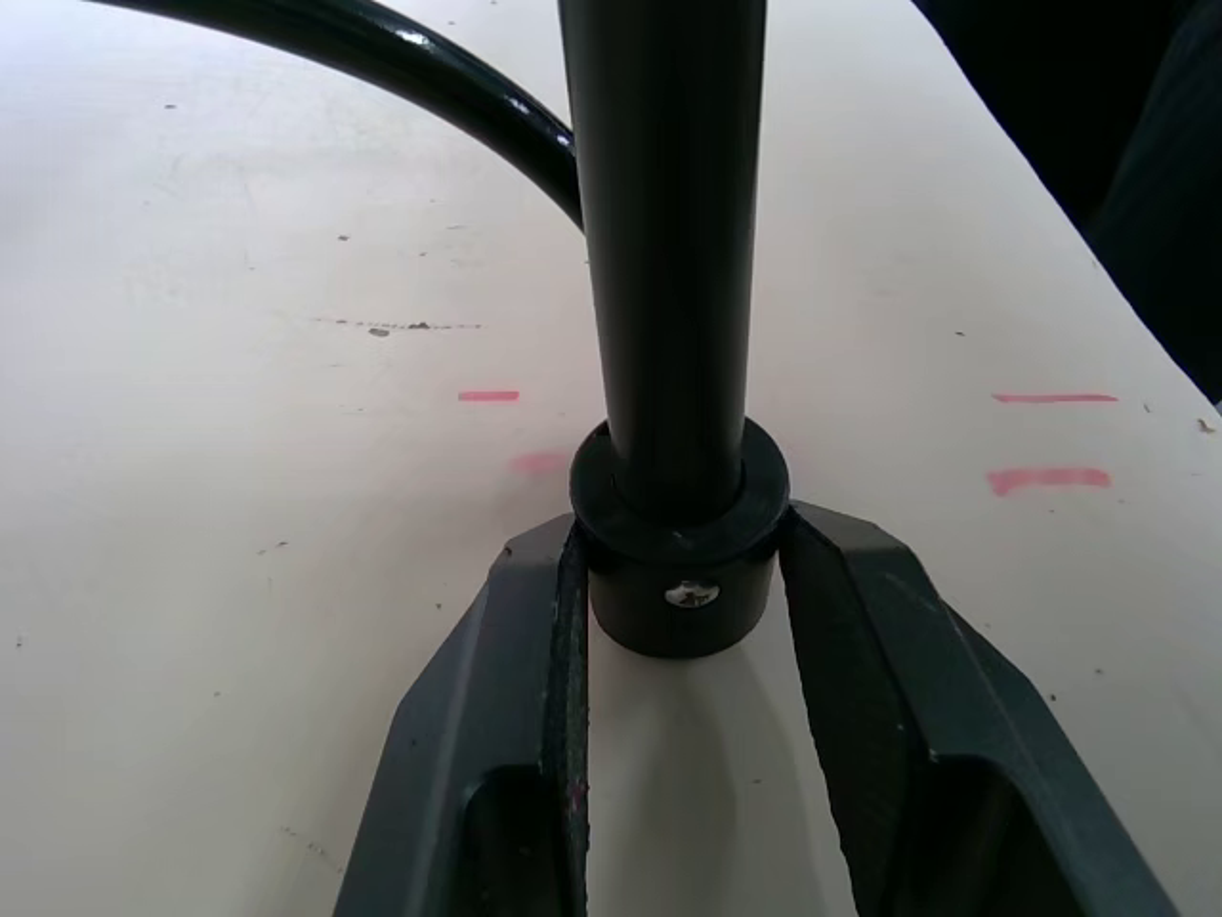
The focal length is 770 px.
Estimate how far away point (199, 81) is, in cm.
22.4
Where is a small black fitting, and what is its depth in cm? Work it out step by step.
Location: (676, 591)
Edge pixels: (586, 543), (773, 538)
Apparent size = √((773 − 586)² + (543 − 538)²) = 187 px
True size ≈ 2.2 cm
Distance from the camera = focal length × true size ÷ apparent size = 770 × 2.2 ÷ 187 = 9.1 cm
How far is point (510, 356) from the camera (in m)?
0.15
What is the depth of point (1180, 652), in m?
0.11
